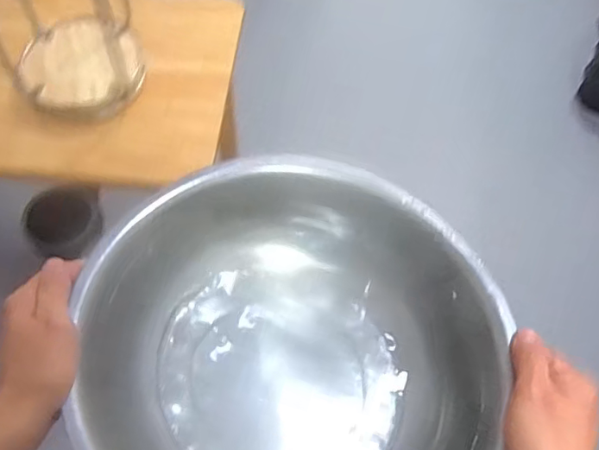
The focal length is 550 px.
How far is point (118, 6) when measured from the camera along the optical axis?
49.50 inches

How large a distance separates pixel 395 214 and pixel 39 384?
0.356m

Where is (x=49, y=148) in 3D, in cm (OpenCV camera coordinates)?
(-58.0, -17.4, 121.1)

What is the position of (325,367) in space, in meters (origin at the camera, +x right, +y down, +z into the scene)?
(0.024, 0.145, 0.546)

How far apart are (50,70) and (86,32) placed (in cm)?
16.4

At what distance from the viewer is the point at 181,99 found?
1.204 meters

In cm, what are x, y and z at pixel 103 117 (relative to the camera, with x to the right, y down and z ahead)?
(-45.0, -24.0, 121.1)

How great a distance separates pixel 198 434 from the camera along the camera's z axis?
48.2cm

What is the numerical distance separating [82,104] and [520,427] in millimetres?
1091

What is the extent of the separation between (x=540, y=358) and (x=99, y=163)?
1.034 meters

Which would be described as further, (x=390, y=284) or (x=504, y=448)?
(x=390, y=284)

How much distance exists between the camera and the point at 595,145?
94.45 inches

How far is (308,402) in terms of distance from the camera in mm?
531

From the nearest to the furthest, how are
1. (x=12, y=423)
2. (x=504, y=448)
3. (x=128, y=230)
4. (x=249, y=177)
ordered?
(x=12, y=423)
(x=504, y=448)
(x=128, y=230)
(x=249, y=177)

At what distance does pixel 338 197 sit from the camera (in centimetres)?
55.5

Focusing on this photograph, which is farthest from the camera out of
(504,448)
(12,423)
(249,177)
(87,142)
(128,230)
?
(87,142)

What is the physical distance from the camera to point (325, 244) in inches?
21.97

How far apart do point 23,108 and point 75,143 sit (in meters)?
0.137

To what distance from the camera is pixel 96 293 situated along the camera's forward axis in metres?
0.458

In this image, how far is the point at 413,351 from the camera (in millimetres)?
536

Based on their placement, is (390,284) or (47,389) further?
(390,284)

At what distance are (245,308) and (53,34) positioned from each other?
1.023m

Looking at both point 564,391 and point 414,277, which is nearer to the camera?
point 564,391
